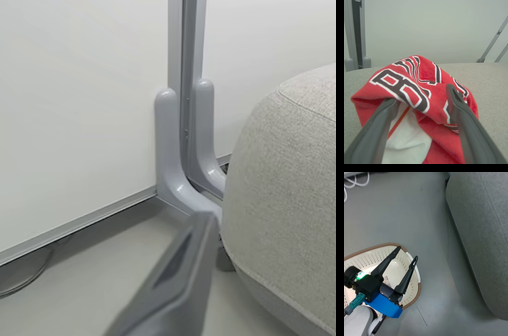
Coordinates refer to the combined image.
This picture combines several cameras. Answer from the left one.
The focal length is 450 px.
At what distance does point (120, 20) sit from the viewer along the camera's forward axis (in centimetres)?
61.4

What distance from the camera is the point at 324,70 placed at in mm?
505

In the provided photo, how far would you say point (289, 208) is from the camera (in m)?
0.446

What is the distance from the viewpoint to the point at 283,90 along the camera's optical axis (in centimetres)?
48.5

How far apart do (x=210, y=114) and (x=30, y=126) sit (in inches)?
11.49

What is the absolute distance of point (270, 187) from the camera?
18.32 inches

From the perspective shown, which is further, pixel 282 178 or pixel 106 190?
pixel 106 190

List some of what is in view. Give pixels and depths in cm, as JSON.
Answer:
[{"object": "grey post", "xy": [184, 62], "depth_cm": 71.4}]

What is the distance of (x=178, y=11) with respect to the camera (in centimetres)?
66.6

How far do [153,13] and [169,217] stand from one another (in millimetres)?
353

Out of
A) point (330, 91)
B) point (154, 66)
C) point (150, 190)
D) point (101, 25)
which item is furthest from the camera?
point (150, 190)

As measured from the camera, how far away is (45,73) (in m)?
0.585

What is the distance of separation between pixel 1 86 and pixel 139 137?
20.6cm

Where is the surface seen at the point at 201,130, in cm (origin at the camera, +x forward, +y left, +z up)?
(77.9, -5.6, 6.3)

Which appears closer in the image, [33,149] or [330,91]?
[330,91]

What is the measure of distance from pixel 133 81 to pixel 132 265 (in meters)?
0.276

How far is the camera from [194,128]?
77.1cm

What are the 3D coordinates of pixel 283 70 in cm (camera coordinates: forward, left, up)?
(86.7, -21.8, 19.4)
